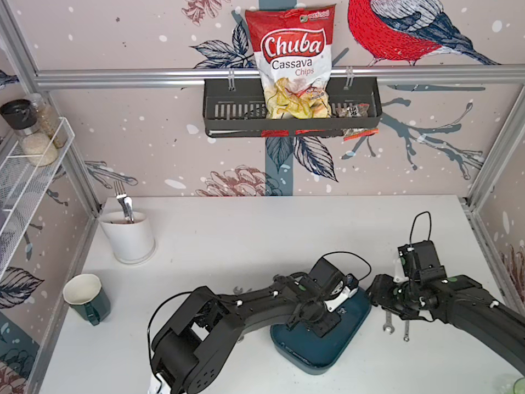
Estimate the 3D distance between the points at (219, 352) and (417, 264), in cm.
39.8
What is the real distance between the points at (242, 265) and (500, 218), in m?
0.754
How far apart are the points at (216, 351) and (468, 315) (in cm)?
37.6
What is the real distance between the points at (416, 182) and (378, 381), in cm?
64.5
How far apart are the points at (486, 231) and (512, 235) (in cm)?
9.6
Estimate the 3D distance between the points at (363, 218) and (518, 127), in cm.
46.3
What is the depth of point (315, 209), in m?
1.233
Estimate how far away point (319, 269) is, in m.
0.802
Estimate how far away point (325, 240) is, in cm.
114.0
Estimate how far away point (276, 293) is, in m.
0.672
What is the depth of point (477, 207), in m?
1.263
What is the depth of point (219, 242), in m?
1.136
